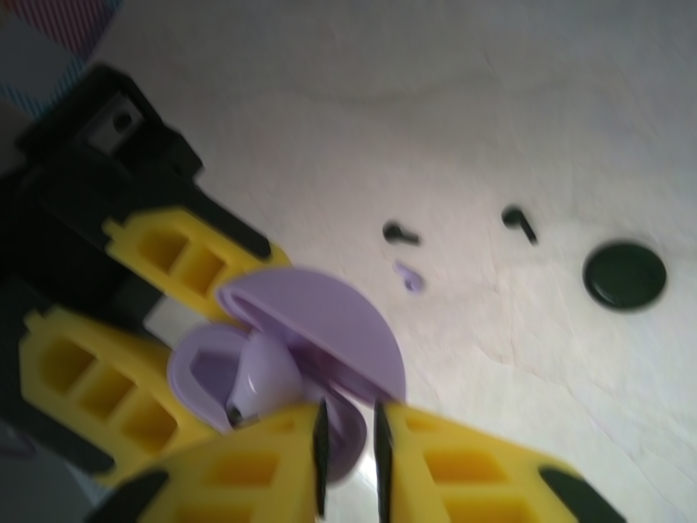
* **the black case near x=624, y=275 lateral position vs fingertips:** right 7 inches
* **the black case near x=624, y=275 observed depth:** 11 inches
